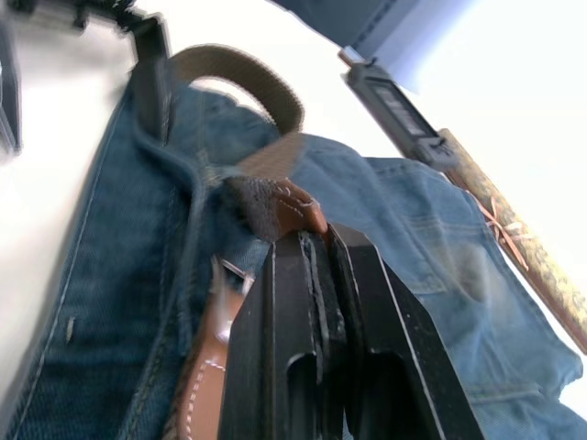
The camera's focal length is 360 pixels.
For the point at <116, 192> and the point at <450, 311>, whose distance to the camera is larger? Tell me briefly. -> That's the point at <450, 311>.
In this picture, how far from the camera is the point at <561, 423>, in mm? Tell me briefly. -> It's roughly 274 mm from the lens.
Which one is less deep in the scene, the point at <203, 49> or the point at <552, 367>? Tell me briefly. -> That would be the point at <203, 49>.
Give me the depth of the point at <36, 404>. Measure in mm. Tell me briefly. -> 112 mm, roughly.
